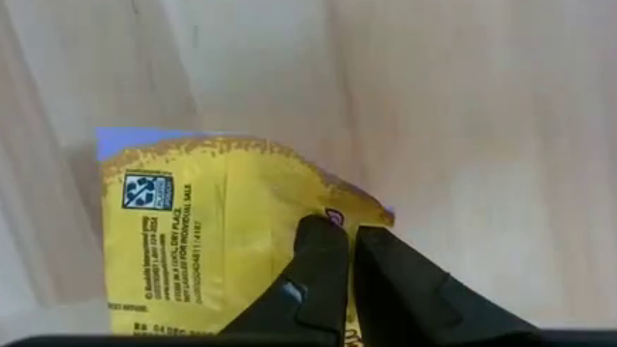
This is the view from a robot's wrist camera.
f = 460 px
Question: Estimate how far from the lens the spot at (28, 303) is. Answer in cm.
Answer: 15.0 centimetres or so.

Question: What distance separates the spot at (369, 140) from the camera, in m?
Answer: Estimated at 0.127 metres.

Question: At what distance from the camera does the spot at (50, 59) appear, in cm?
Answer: That's 12.8 centimetres.

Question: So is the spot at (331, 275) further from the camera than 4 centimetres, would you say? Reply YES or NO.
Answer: YES

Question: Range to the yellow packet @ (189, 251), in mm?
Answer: Close to 117 millimetres.

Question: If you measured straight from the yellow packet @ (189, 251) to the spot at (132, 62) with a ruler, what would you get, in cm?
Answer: roughly 5.4 centimetres

